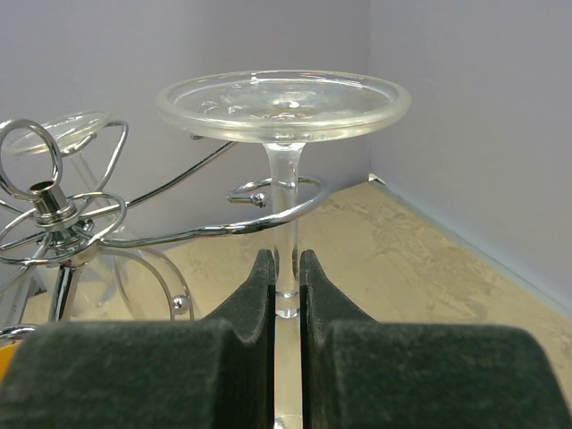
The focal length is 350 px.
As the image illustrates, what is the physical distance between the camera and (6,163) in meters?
0.54

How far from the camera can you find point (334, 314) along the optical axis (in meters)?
0.08

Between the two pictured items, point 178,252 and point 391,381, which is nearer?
point 391,381

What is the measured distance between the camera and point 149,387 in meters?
0.03

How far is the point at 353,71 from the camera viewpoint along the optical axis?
708 mm

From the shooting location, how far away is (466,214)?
601 millimetres

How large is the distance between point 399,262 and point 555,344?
0.741ft

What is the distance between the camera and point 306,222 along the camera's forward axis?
27.59 inches

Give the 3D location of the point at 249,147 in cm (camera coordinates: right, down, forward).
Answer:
(-8.3, -14.2, 68.9)

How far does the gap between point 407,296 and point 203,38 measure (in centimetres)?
51.7

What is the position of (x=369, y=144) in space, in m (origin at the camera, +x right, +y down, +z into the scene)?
(0.180, -0.174, 0.813)

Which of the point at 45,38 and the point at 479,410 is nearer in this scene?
the point at 479,410

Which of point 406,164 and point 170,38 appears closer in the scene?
point 170,38

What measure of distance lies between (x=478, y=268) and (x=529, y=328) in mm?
115

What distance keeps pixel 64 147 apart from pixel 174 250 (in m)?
0.47

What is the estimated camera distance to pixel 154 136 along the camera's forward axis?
609 mm

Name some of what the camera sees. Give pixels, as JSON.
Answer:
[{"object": "wine glass", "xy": [284, 100]}]

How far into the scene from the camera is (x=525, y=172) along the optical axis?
1.562ft
